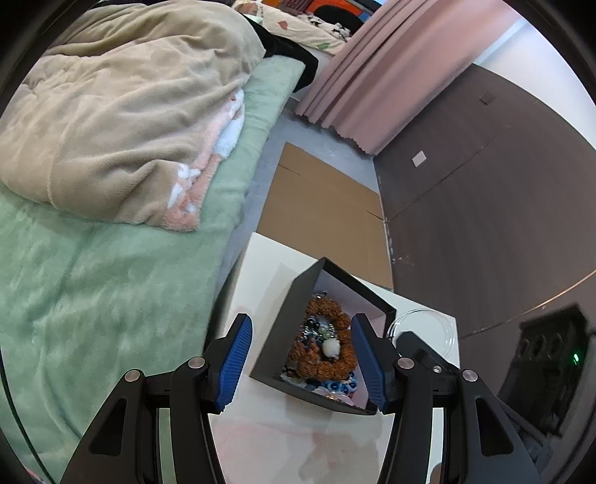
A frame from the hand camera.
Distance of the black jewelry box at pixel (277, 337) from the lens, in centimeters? Around 17.6 cm
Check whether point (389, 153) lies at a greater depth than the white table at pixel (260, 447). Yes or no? Yes
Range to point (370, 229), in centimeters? Around 110.6 cm
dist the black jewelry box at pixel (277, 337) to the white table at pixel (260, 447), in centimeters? Around 10.3 cm
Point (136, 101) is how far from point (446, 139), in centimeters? Around 130.1 cm
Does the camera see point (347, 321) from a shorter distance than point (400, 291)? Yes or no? Yes
